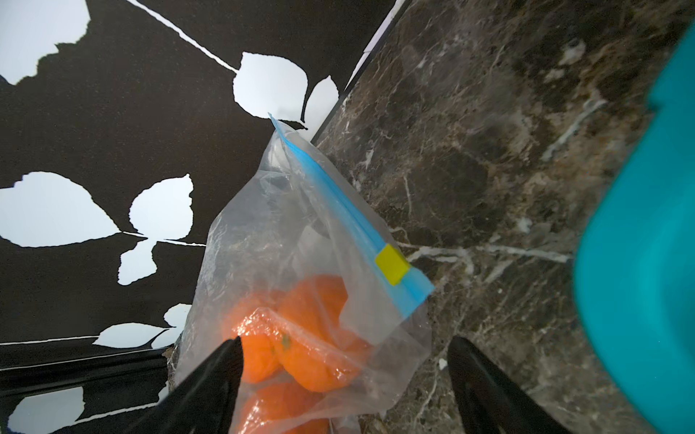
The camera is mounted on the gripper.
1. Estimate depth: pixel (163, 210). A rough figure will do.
Roughly 0.32 m.
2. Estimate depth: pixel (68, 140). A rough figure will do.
Roughly 0.23 m.
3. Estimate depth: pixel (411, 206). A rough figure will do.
Roughly 0.21 m.
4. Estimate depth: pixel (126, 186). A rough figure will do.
Roughly 0.28 m.
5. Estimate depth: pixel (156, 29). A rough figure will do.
Roughly 0.22 m.
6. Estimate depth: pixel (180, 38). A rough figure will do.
Roughly 0.23 m.
